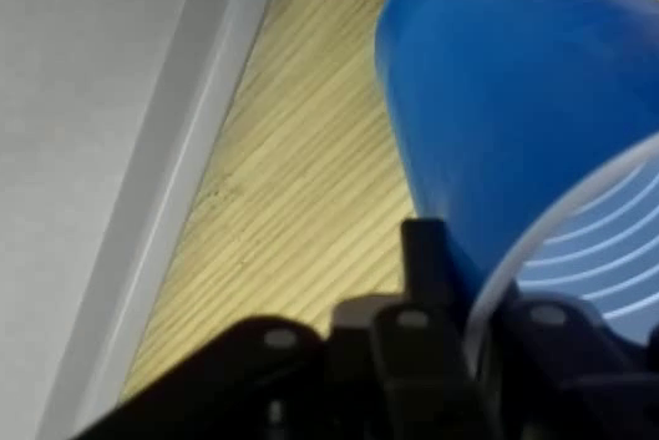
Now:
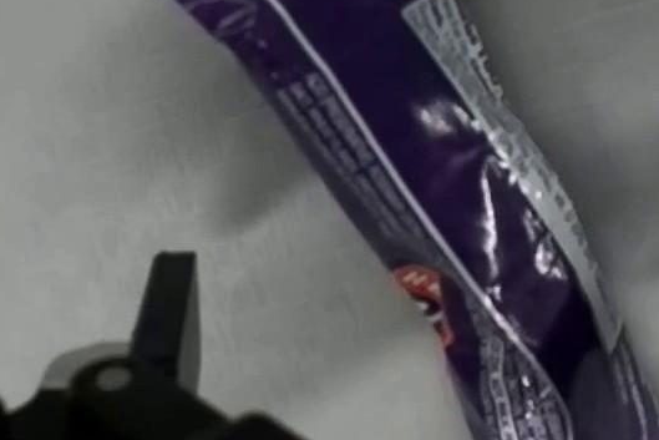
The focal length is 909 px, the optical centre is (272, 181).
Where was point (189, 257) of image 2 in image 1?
out of view
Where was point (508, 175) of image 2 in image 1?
out of view
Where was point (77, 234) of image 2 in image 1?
out of view
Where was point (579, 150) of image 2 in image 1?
out of view
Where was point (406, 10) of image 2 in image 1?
out of view
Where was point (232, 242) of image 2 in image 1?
out of view
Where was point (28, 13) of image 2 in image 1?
out of view
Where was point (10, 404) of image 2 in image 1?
out of view
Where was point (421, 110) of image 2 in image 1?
out of view
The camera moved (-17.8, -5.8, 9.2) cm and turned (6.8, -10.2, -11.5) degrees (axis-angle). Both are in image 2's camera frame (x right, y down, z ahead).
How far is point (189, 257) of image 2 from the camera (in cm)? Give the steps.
Same point in image 1: out of view, so can't triangulate
Depth ≈ 15.3 cm
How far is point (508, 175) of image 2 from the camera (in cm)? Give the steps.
Same point in image 1: out of view, so can't triangulate
Depth ≈ 14.9 cm
